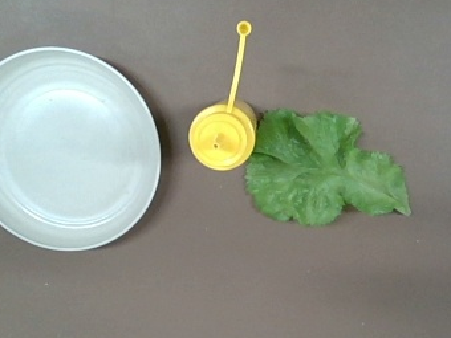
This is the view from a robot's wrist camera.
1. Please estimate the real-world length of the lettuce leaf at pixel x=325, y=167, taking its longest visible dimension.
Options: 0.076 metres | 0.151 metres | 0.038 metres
0.151 metres
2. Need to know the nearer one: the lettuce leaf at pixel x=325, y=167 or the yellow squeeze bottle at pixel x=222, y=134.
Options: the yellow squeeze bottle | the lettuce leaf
the yellow squeeze bottle
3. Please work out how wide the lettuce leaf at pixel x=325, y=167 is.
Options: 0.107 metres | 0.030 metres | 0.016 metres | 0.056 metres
0.107 metres
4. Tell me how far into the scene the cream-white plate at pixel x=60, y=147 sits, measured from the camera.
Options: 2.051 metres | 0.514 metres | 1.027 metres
0.514 metres
